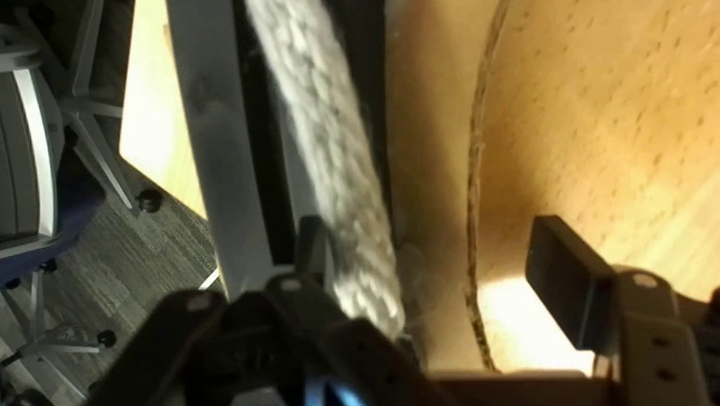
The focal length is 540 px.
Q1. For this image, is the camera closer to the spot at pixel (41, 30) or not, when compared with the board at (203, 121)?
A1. no

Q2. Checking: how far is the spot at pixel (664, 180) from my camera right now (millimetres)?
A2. 185 millimetres

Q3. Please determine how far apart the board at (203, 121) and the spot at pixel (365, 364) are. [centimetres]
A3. 11.6 centimetres

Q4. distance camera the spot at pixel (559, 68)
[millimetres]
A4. 190 millimetres

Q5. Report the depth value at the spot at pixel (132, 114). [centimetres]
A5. 29.6 centimetres

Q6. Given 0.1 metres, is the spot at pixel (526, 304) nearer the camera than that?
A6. no

